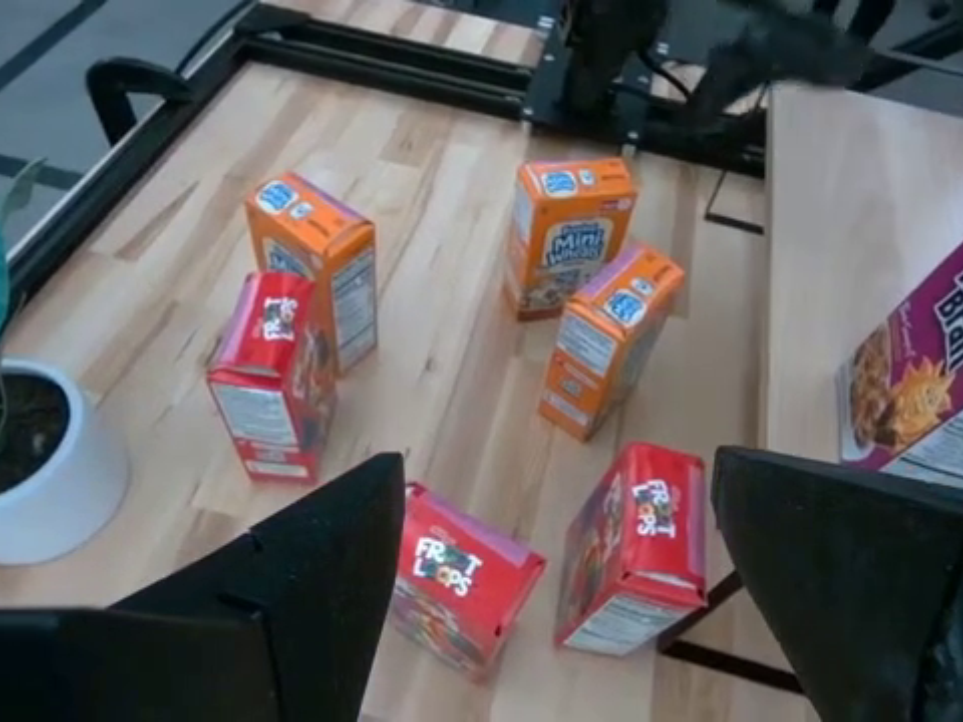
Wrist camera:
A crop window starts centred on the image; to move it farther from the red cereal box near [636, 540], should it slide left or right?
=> left
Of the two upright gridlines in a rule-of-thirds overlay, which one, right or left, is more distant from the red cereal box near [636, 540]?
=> left
